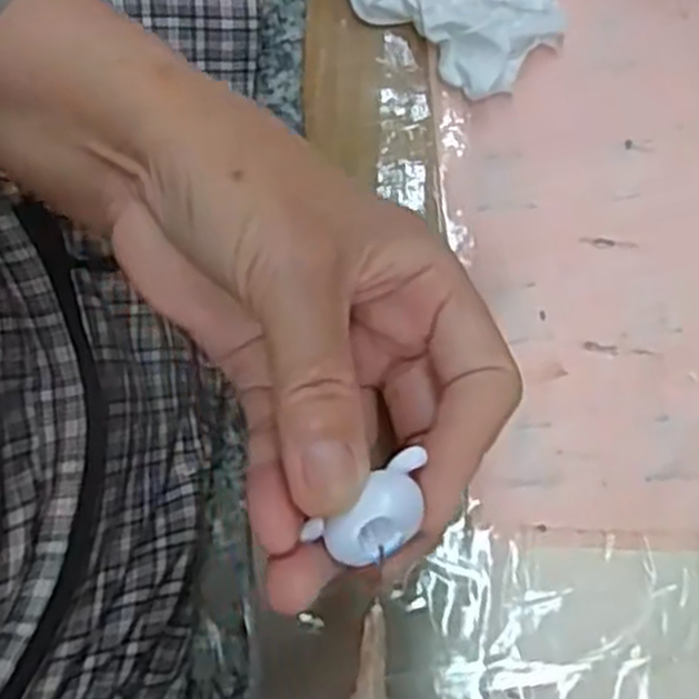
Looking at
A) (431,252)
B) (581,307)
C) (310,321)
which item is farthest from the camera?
(581,307)

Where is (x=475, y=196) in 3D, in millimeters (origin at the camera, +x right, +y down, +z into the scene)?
(41, -50, 282)

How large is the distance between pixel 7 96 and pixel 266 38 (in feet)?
0.29

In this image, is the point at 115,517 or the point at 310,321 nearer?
the point at 310,321

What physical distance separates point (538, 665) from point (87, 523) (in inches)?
7.29

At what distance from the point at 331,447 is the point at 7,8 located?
5.95 inches

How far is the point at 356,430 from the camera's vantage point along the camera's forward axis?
213 millimetres

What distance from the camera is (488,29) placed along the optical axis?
0.26 m

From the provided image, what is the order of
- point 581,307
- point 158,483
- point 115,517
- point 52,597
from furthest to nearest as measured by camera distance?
point 158,483 → point 115,517 → point 52,597 → point 581,307

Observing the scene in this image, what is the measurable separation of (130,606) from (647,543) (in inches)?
9.33

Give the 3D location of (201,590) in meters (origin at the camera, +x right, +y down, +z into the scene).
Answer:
(-0.045, 0.071, 0.295)

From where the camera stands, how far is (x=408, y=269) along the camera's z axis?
0.765ft

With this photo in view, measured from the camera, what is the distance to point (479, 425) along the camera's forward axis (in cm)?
22.7

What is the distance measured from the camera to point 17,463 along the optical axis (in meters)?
0.34

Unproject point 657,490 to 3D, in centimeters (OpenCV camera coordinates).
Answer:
(9.4, 4.0, 28.3)

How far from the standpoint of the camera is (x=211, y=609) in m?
0.29

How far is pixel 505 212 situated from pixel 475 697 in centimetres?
14.3

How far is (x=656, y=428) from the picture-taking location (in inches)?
11.13

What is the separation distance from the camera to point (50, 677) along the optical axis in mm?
381

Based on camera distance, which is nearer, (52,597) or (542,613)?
(542,613)

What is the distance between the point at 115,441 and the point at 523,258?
0.668 feet

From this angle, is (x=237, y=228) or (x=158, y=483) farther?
(x=158, y=483)

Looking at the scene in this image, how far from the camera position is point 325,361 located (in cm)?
21.2
